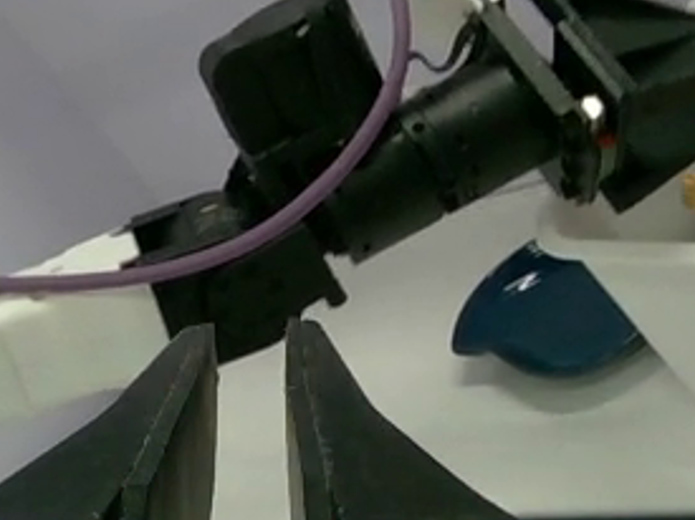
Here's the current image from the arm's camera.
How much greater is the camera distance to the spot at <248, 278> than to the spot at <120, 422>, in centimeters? 31.7
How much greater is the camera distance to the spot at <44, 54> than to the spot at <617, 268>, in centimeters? 58.6
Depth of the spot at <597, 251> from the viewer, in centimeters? 47.9
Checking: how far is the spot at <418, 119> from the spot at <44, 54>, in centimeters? 75.1
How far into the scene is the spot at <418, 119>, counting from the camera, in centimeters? 42.8
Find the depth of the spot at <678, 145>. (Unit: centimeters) 46.9
